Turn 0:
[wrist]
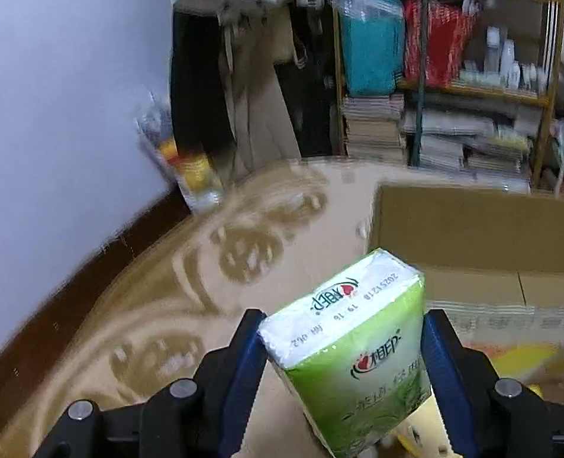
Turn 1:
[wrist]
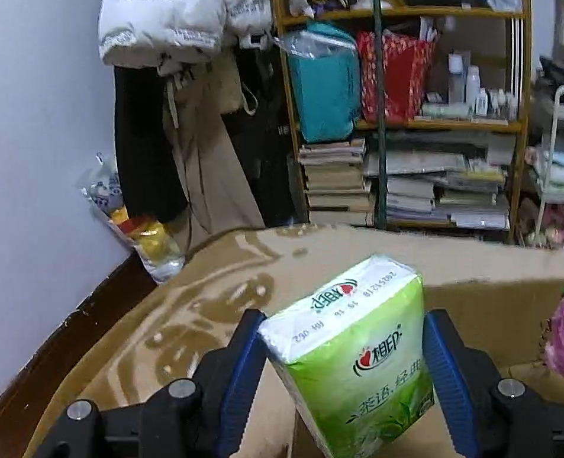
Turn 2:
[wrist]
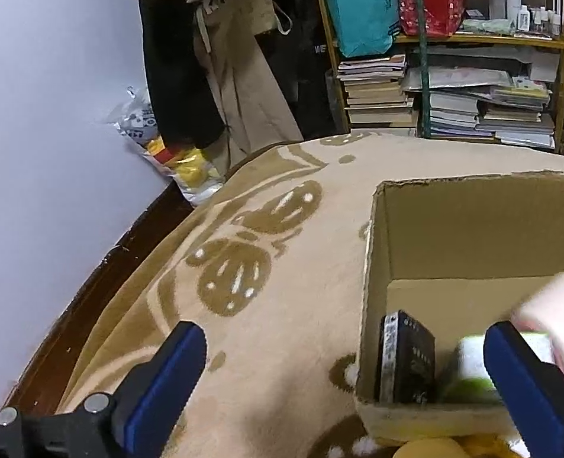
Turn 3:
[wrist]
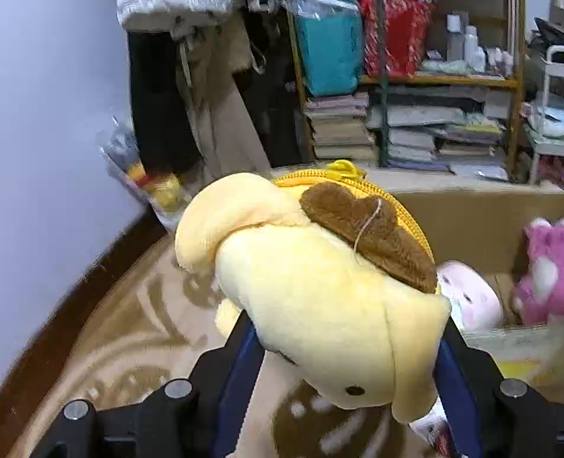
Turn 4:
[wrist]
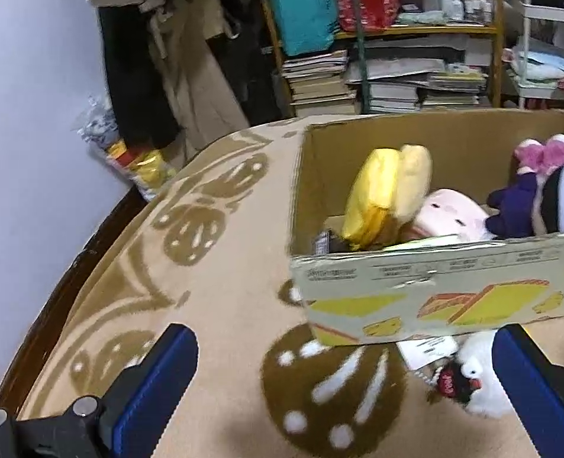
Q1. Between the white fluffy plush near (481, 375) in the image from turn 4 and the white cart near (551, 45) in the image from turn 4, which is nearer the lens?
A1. The white fluffy plush is nearer.

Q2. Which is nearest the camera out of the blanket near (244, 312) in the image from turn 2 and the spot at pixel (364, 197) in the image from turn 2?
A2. Going with the blanket near (244, 312) in the image from turn 2.

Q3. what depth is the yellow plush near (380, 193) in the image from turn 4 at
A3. Roughly 245 millimetres from the viewpoint.

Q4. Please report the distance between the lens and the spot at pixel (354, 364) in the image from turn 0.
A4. That's 97 millimetres.

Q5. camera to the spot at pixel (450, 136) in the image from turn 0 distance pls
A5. I'd say 1059 millimetres.

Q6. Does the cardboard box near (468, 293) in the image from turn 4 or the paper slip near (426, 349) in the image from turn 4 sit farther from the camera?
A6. That would be the paper slip.

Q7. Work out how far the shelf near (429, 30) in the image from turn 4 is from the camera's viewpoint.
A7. About 868 millimetres.

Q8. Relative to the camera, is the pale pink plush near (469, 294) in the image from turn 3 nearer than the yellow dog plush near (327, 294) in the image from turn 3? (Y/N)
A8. N

